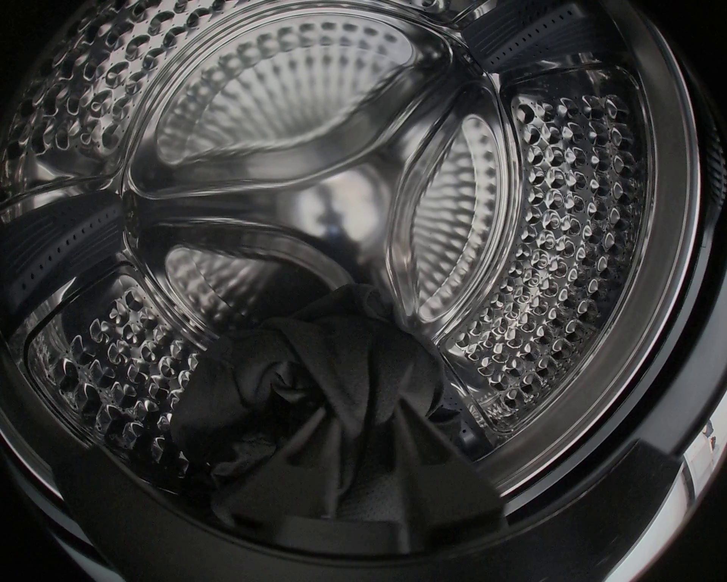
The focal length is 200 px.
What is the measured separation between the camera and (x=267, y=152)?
138 millimetres

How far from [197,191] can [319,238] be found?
13.3 cm

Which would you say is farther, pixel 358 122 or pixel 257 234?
pixel 257 234

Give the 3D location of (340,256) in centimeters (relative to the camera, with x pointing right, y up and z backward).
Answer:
(-2.1, 3.3, -18.6)

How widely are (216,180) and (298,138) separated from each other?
8.5cm

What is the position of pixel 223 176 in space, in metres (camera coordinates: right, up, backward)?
(-0.127, 0.105, -0.140)

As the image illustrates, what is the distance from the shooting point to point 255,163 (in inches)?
5.50

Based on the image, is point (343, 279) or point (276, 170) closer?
point (276, 170)

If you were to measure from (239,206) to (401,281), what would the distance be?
0.603ft

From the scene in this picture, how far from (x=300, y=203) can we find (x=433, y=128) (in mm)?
152

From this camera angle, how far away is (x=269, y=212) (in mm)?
160

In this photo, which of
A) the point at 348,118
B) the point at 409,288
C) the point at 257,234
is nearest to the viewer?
the point at 348,118

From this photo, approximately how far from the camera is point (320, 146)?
0.142 metres

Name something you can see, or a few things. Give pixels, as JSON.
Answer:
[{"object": "drum", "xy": [576, 228]}]

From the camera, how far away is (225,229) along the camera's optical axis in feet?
0.540

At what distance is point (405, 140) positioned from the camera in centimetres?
15.4

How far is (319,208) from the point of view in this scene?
164mm

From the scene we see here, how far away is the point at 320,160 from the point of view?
0.146 meters
